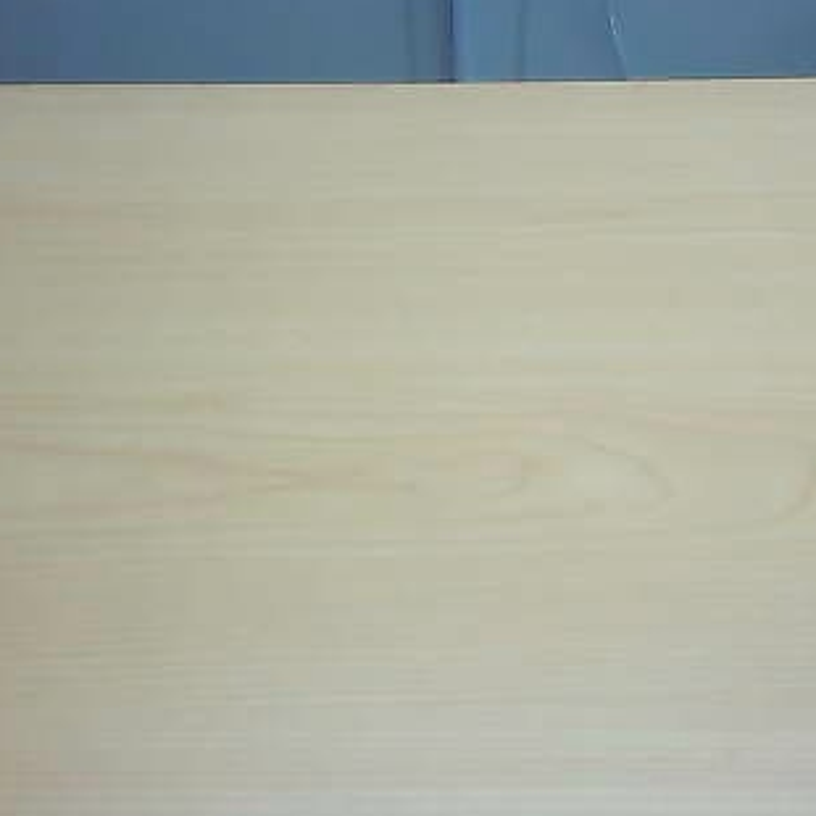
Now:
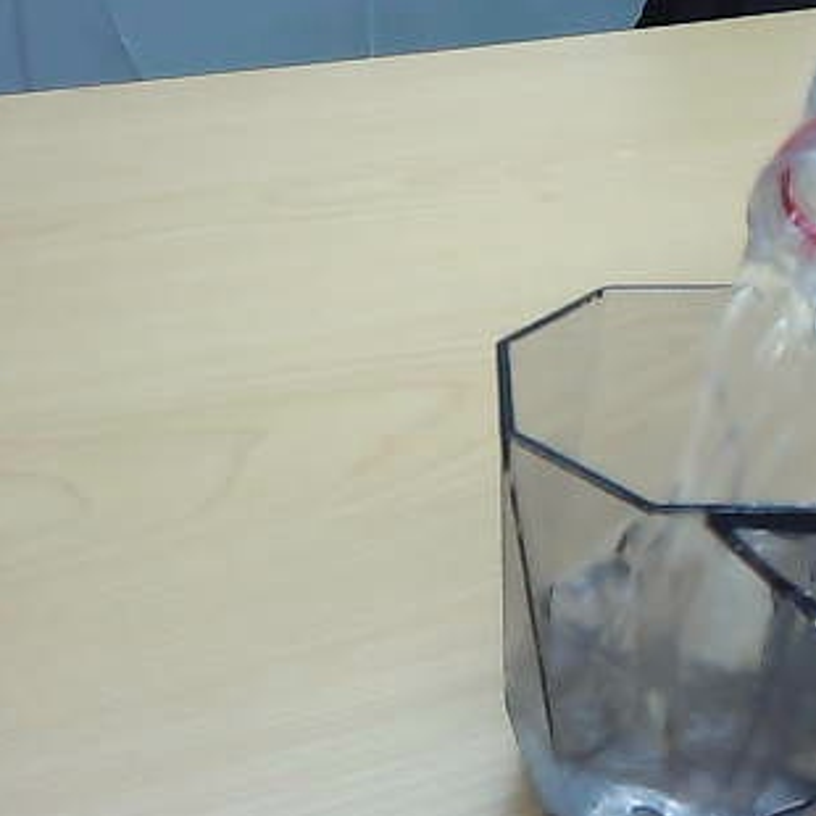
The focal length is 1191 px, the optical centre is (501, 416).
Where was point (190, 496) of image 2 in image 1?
[768, 501]
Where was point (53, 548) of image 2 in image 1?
[639, 526]
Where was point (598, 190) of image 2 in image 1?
out of view
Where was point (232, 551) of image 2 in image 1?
[815, 567]
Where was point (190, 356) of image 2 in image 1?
[759, 360]
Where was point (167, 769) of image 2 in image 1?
[765, 775]
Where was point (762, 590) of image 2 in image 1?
out of view
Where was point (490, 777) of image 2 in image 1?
out of view
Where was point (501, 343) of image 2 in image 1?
out of view
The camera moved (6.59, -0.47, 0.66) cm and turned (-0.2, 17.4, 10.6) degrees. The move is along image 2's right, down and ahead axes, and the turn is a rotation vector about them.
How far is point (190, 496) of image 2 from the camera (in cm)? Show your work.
Match in image 1: (768, 501)
Lens distortion: small
Without the rotation = (768, 501) rotated by (0.2, -17.4, -10.6) degrees = (414, 479)
Disparity in x = 414 − 190 = 224 px
Pixels from centre = 414 − 501 = -87 px
Depth = (focal length × move right − pixels from centre × move ahead) ÷ disparity = (1191 × 6.59 − (-87) × 0.66) ÷ 224 = (7848.69 − (-57.42)) ÷ 224 = 7906.11 ÷ 224 = 35.3 cm
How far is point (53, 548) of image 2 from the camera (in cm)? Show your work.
Match in image 1: (639, 526)
Lens distortion: small
Without the rotation = (639, 526) rotated by (0.2, -17.4, -10.6) degrees = (294, 529)
Disparity in x = 294 − 53 = 241 px
Pixels from centre = 294 − 501 = -207 px
Depth = (focal length × move right − pixels from centre × move ahead) ÷ disparity = (1191 × 6.59 − (-207) × 0.66) ÷ 241 = (7848.69 − (-136.62)) ÷ 241 = 7985.31 ÷ 241 = 33.1 cm
